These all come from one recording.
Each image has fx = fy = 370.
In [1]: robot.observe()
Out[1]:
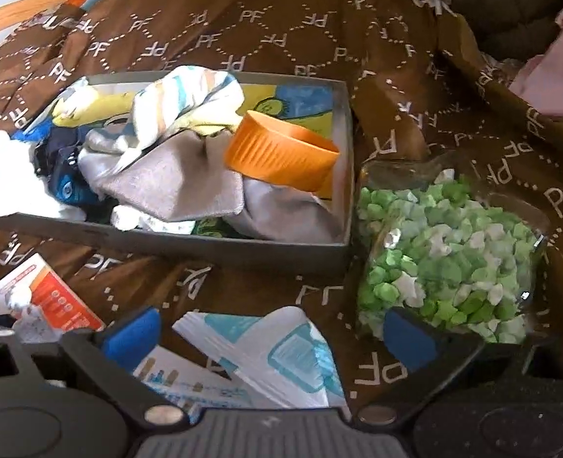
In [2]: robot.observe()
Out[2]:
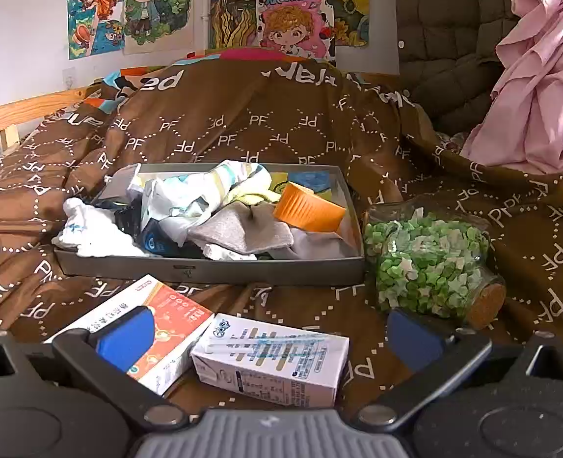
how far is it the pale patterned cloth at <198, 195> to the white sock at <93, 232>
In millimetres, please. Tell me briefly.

Straight line: 132 millimetres.

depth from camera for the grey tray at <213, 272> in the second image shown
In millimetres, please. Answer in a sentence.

I'd estimate 372 millimetres.

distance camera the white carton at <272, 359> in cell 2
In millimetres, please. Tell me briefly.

261 millimetres or so.

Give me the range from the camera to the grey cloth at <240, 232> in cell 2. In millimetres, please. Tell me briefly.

405 millimetres or so.

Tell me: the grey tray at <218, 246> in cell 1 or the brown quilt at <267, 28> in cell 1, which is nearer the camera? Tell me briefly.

The grey tray, I think.

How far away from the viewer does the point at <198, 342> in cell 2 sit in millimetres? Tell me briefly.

278 millimetres from the camera.

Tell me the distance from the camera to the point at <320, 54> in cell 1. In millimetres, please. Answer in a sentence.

The point at <320, 54> in cell 1 sits about 451 millimetres away.

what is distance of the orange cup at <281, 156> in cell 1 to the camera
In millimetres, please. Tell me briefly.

Approximately 262 millimetres.

